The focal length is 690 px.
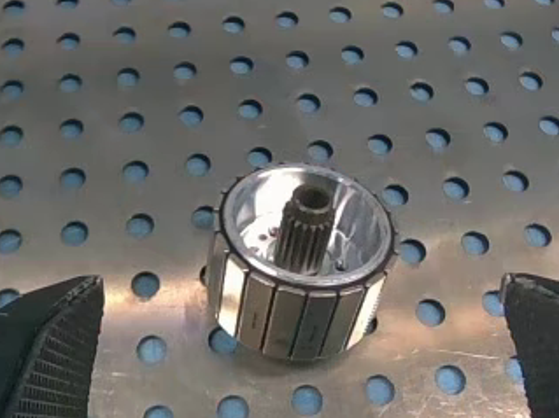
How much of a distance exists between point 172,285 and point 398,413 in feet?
0.228

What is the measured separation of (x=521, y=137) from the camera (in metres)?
0.234

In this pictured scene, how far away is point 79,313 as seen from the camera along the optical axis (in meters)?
0.090

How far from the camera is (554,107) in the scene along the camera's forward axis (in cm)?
24.2

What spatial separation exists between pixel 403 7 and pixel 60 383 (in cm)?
21.5

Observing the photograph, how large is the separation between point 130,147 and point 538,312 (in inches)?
5.88

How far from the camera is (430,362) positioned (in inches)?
7.44

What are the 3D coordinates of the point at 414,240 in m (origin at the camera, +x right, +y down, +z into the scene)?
(0.040, 0.009, 0.210)

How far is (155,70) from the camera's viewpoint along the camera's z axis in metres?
0.235

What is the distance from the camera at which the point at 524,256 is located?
211 millimetres

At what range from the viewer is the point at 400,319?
195 millimetres

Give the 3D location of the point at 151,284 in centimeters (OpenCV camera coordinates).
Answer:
(-3.6, 2.1, 19.4)

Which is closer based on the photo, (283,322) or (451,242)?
(283,322)

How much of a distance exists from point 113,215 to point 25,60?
71mm

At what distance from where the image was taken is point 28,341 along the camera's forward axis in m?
0.076

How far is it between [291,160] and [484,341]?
0.078 meters

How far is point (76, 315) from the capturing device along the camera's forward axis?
3.51 inches

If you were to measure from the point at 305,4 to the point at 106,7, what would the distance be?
7.3 centimetres

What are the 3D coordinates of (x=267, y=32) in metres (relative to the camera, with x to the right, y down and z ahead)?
(-0.005, -0.063, 0.248)
